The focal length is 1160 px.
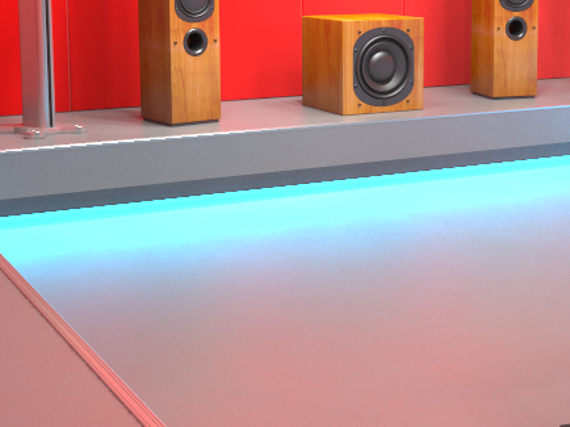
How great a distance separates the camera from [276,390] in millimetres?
2382

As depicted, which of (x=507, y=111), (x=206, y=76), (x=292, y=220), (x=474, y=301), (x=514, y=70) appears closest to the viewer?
(x=474, y=301)

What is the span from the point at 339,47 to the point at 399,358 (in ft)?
6.65

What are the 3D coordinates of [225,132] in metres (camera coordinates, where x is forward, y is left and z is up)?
(4.01, 0.20, 0.28)

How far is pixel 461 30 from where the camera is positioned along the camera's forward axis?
5.26m

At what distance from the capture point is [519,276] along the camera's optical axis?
314cm

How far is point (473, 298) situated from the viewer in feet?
9.68

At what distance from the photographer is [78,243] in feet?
11.7

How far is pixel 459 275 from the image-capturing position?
316 cm

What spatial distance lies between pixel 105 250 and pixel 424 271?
95 centimetres

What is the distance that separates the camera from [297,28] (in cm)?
491

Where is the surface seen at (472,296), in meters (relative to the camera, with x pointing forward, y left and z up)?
(2.97, -0.48, -0.21)

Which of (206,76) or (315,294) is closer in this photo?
(315,294)

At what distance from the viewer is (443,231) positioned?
3.64 metres

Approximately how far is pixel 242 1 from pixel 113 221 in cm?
134

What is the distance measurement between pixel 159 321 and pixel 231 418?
0.62 m

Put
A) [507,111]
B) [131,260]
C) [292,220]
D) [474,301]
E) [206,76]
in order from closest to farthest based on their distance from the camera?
[474,301]
[131,260]
[292,220]
[206,76]
[507,111]

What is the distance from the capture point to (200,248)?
11.4ft

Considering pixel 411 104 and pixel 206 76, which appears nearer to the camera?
pixel 206 76

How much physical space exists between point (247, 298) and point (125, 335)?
378 millimetres

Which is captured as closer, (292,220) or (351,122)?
(292,220)

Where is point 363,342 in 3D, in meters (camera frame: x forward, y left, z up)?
(2.65, -0.18, -0.29)

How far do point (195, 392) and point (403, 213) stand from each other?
5.41 ft
